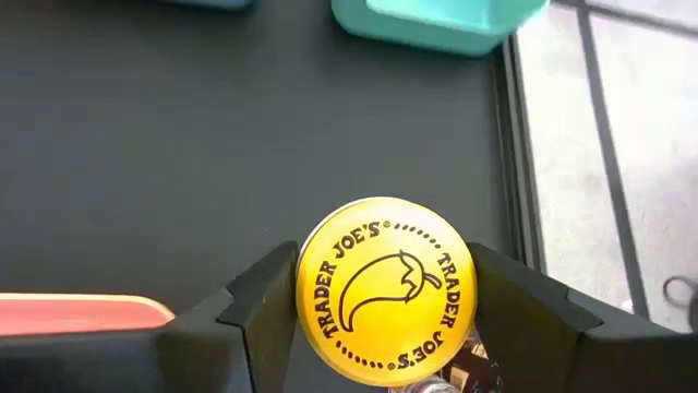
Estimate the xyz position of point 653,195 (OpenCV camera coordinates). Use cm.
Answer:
(132.6, -0.8, 152.8)

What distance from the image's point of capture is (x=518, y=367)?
0.244 feet

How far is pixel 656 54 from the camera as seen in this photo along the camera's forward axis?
181.0 cm

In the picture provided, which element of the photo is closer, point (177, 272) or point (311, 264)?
point (311, 264)

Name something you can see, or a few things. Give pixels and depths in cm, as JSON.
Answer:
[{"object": "yellow-lidded spice jar", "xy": [387, 288], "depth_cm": 8.9}]

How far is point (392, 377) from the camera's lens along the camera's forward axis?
3.53 inches

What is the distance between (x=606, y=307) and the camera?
0.219 ft

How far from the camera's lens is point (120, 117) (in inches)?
11.16

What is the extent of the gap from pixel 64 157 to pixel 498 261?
31.4 cm

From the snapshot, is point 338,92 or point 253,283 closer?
point 253,283

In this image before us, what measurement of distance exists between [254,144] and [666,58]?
2.39 metres

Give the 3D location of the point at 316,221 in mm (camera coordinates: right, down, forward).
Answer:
(-28, 19, 296)

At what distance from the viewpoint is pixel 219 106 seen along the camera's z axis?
0.30 meters

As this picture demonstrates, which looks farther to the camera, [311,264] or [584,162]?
[584,162]

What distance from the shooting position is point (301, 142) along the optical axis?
12.27 inches

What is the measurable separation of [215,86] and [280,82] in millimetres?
57

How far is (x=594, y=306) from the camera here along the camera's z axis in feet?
0.22

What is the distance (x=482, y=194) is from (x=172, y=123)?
0.930 feet
